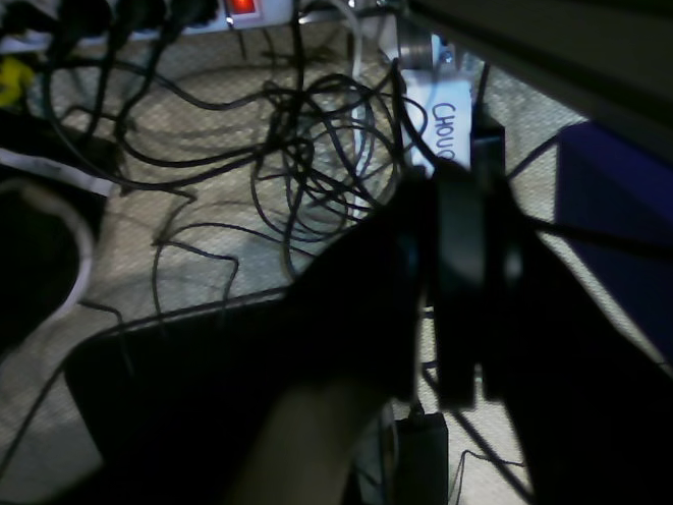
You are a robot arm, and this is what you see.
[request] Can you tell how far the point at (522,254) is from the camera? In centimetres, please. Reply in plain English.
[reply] The camera is separated from the point at (522,254) by 8.6 centimetres.
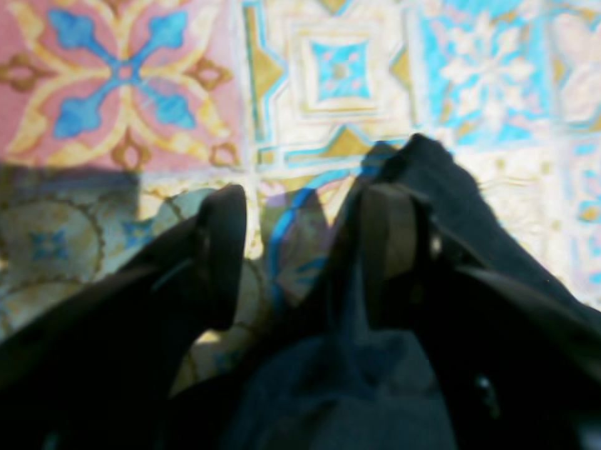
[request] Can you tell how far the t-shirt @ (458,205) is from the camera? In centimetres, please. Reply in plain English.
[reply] The camera is separated from the t-shirt @ (458,205) by 15.8 centimetres.
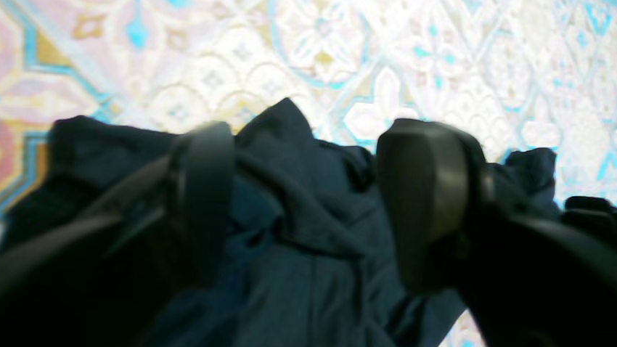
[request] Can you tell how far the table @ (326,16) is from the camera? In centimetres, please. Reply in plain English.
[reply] The camera is separated from the table @ (326,16) by 28.3 centimetres.
